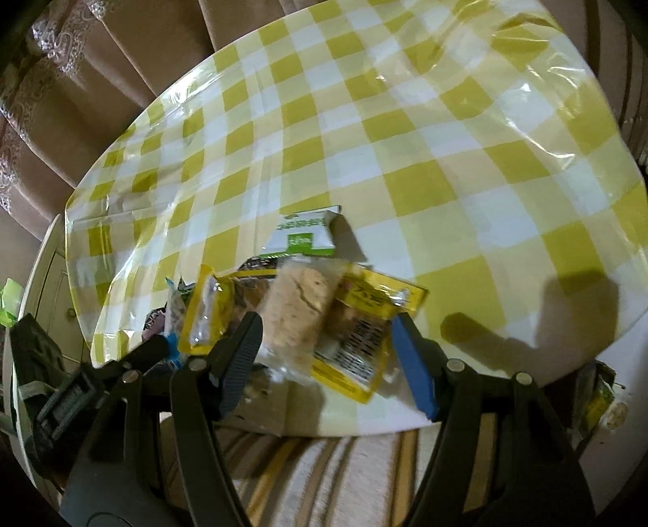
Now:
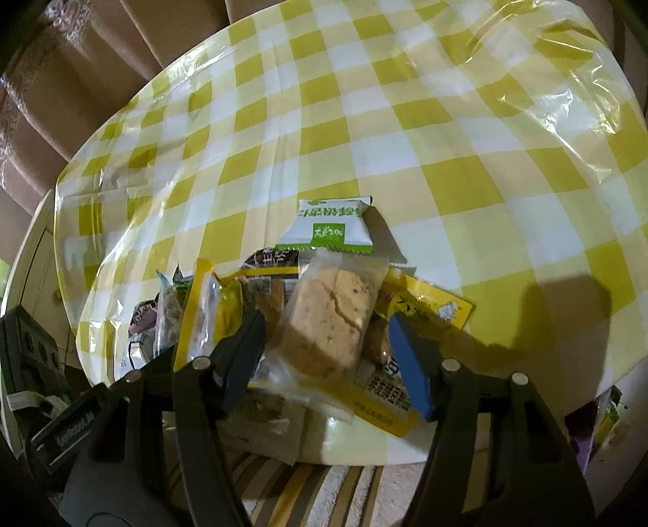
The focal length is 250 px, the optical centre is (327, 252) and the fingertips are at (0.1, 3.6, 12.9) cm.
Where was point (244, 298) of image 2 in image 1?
[235, 291]
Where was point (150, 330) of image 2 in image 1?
[161, 333]
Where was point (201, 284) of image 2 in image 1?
[203, 284]
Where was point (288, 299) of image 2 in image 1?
[267, 291]
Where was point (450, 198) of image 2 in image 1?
[407, 200]
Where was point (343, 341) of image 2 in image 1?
[304, 319]
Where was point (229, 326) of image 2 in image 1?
[223, 310]
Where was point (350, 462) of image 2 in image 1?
[327, 433]
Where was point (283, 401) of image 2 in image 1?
[269, 379]
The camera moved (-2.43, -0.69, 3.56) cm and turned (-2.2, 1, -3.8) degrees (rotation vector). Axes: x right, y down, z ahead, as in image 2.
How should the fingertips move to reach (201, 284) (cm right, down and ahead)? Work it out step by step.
In image 1: (203, 284)
Lens distortion: large, but it mostly cancels out here
Without the rotation = (203, 284) rotated by (2.2, -1, 3.8) degrees = (196, 266)
Shift in y = 266 − 284 = -18 px
Pixels from centre = 266 − 252 = 14 px
Depth = (focal length × move down − pixels from centre × move ahead) / shift = (250 × (-0.69) − 14 × 3.56) / (-18) = (-172.5 − 49.84) / (-18) = -222.34 / (-18) = 12.4 cm
Right of the camera ≈ -6.9 cm
Down from the camera ≈ 1.8 cm
Offset = (right, down, depth) − fingertips = (-6.9, 1.8, 12.4) − (0.1, 3.6, 12.9) = (-7.0, -1.8, -0.5) cm
Between the fingers? no
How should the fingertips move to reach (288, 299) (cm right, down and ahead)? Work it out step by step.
In image 1: (267, 291)
Lens distortion: small
Without the rotation = (267, 291) rotated by (2.2, -1, 3.8) degrees = (261, 277)
Shift in x = 261 − 288 = -27 px
Pixels from centre = 261 − 327 = -66 px
Depth = (focal length × move right − pixels from centre × move ahead) / shift = (250 × (-2.43) − (-66) × 3.56) / (-27) = (-607.5 − (-234.96)) / (-27) = -372.54 / (-27) = 13.8 cm
Right of the camera = (x − centre x) × depth / focal length = (288 − 327) × 13.8 / 250 = -2.2 cm
Down from the camera = (y − centre y) × depth / focal length = (299 − 252) × 13.8 / 250 = 2.6 cm
Offset = (right, down, depth) − fingertips = (-2.2, 2.6, 13.8) − (0.1, 3.6, 12.9) = (-2.3, -1.0, 0.9) cm
Between the fingers? maybe
